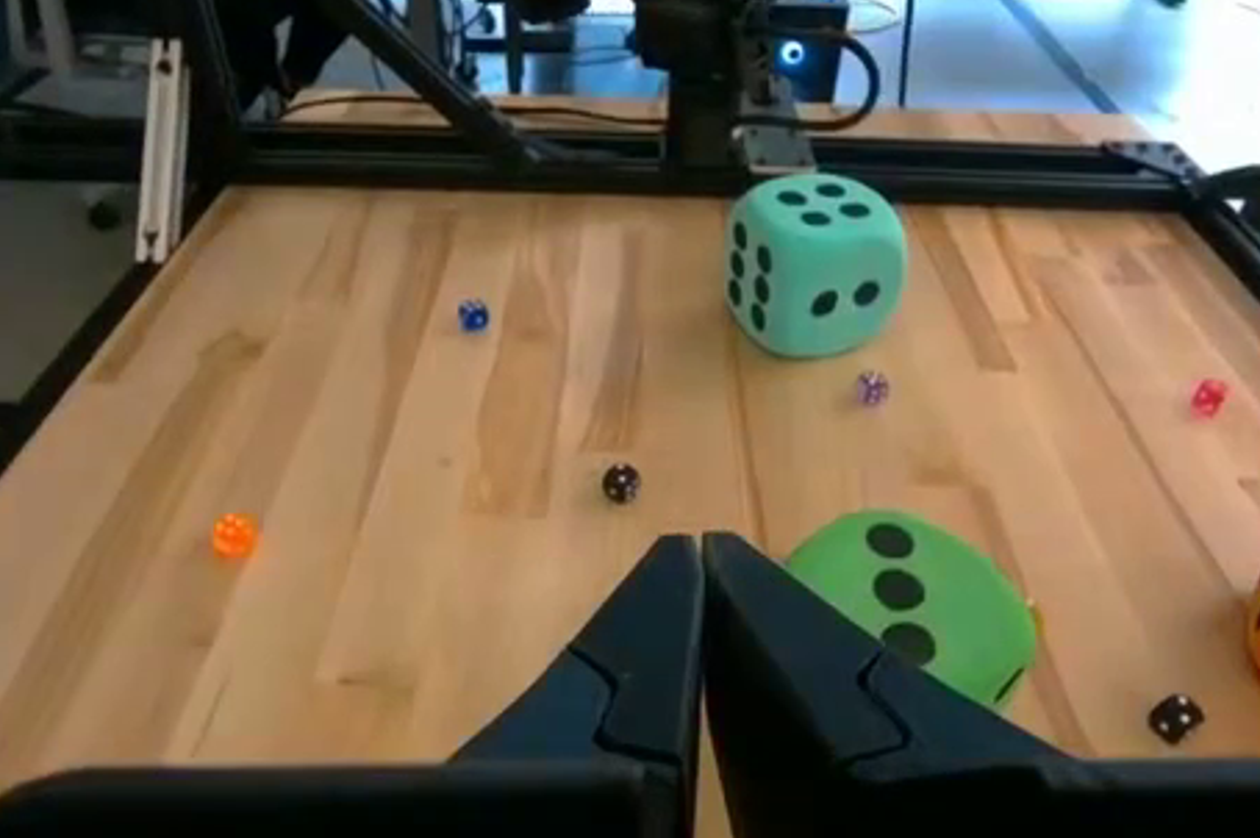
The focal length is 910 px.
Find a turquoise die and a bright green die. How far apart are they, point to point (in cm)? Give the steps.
Turquoise die: pixel (817, 240), depth: about 48.2 cm
Bright green die: pixel (917, 586), depth: about 30.7 cm
Difference across the image: about 15.4 cm
Depth difference = 48.2 - 30.7 = 17.5 cm
Straight-line distance = sqrt(difference across the image^2 + depth difference^2) = sqrt(15.4^2 + 17.5^2) = 23.3 cm
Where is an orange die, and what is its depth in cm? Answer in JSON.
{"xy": [237, 534], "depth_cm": 41.0}
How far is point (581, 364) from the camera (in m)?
0.525
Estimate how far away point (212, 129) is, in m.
0.656
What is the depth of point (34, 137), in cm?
69.7
